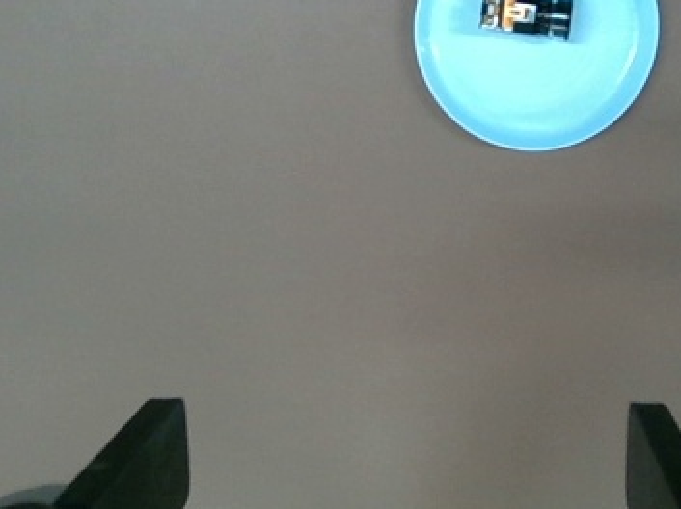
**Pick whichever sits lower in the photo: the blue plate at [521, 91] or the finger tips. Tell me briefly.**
The finger tips are lower in the photo.

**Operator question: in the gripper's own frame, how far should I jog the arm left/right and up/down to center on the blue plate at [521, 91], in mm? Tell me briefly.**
Move 63 millimetres right and 80 millimetres up.

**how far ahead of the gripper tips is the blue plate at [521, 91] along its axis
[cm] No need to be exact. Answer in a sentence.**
Ignoring sideways offset, the blue plate at [521, 91] is ahead of the fingertips along the tool axis by 44 centimetres.

